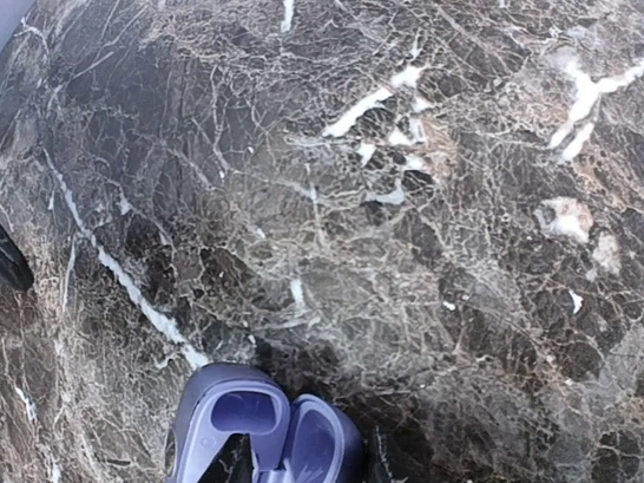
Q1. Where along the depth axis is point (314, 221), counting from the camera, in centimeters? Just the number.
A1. 12.6

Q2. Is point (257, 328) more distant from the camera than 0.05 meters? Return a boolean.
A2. true

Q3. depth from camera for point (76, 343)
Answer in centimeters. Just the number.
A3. 16.3

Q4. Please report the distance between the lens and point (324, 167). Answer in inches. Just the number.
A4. 5.1

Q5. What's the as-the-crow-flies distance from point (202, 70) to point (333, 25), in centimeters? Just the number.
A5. 6.1

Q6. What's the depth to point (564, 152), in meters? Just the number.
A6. 0.100

